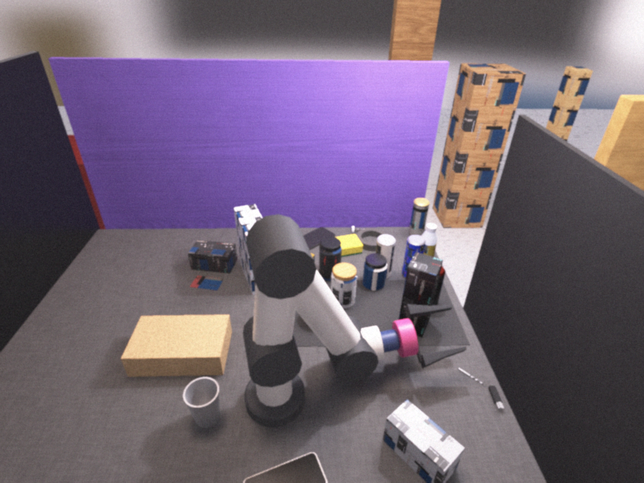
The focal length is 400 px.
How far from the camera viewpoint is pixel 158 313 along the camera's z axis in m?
1.085

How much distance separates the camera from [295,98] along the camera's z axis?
4.209 feet

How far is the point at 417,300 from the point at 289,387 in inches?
14.58

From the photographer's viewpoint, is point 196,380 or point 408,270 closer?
point 196,380

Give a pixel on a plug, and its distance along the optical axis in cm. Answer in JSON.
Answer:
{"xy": [496, 397], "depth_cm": 87.4}

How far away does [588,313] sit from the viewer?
0.966 metres

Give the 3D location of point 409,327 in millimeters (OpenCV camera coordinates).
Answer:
(191, 187, 873)

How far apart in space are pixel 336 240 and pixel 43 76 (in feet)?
3.131

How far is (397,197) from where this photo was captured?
1.499 metres

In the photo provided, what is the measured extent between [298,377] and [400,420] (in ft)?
0.783

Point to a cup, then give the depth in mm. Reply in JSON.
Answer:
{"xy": [202, 396], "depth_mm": 834}

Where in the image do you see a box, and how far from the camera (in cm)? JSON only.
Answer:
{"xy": [422, 443], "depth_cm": 71.9}

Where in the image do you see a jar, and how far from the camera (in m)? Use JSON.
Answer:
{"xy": [344, 284], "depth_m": 1.054}

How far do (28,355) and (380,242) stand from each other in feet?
3.069

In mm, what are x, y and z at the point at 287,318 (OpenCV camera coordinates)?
(-60, 134, 699)

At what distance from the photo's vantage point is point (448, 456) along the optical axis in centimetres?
70.0

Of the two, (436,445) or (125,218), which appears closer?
(436,445)

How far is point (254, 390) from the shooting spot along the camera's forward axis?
850 mm

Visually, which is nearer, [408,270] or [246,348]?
[246,348]

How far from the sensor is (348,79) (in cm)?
125.7

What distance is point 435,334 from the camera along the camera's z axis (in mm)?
1037
